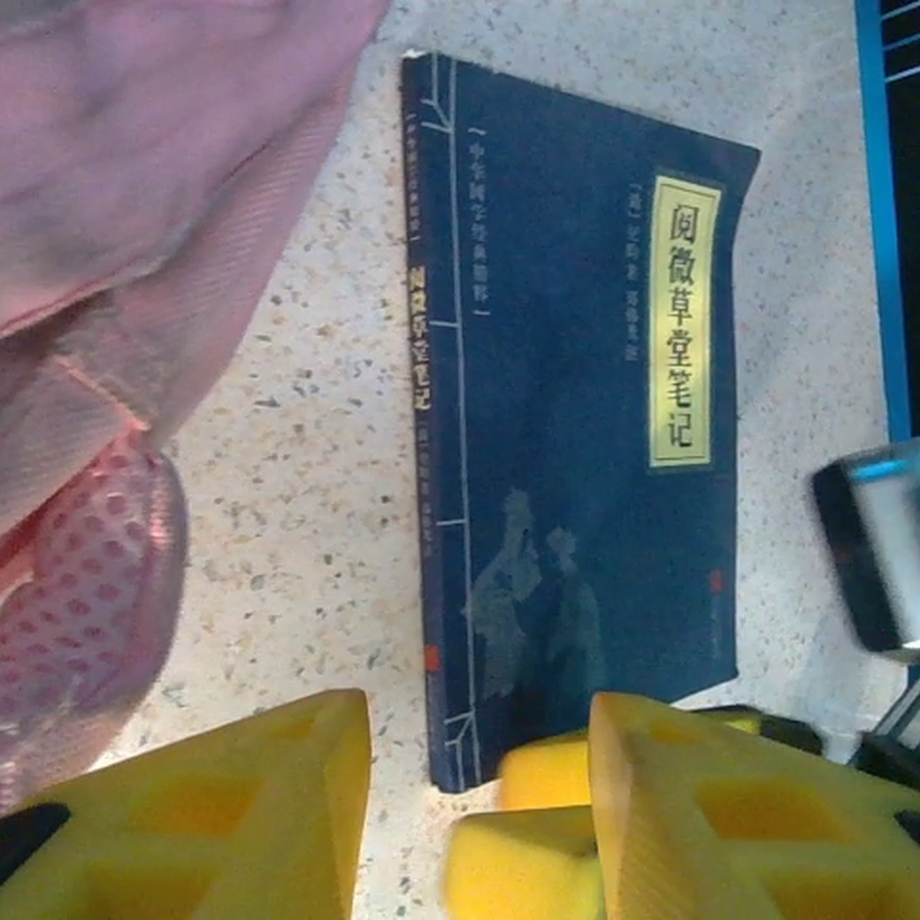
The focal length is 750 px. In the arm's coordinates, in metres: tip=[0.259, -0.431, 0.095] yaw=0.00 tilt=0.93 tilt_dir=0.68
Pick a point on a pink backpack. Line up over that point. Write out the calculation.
Pink backpack: at (87, 173)
Where the gripper would land: (196, 645)
Offset right in the picture ≈ -0.025 m
Offset up in the picture ≈ 0.088 m
Picture right, in the arm's axes = (cos(yaw), sin(yaw)) = (cos(0.00), sin(0.00)) = (1.000, 0.000)
Picture up, in the arm's axes = (-sin(yaw), cos(yaw)) = (0.000, 1.000)
Move = offset right × picture right + offset up × picture up = -0.025 × (1.000, 0.000) + 0.088 × (0.000, 1.000) = (-0.025, 0.088) m
Target = tip + move = (0.259, -0.431) + (-0.025, 0.088) = (0.234, -0.343) m
Distance to move = √((-0.025)² + 0.088²) = 0.091 m
Lined up to begin with (within 0.02 m)? 0.091 ≥ 0.02, so no
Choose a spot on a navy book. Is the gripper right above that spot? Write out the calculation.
Navy book: at (572, 221)
Where the gripper would land: (196, 645)
Offset right in the picture ≈ 0.102 m
Offset up in the picture ≈ 0.110 m
Picture right, in the arm's axes = (cos(yaw), sin(yaw)) = (cos(0.00), sin(0.00)) = (1.000, 0.000)
Picture up, in the arm's axes = (-sin(yaw), cos(yaw)) = (0.000, 1.000)
Move = offset right × picture right + offset up × picture up = 0.102 × (1.000, 0.000) + 0.110 × (0.000, 1.000) = (0.102, 0.110) m
Target = tip + move = (0.259, -0.431) + (0.102, 0.110) = (0.361, -0.321) m
Distance to move = √(0.102² + 0.110²) = 0.150 m
Lined up (within 0.02 m)? 0.150 ≥ 0.02, so no
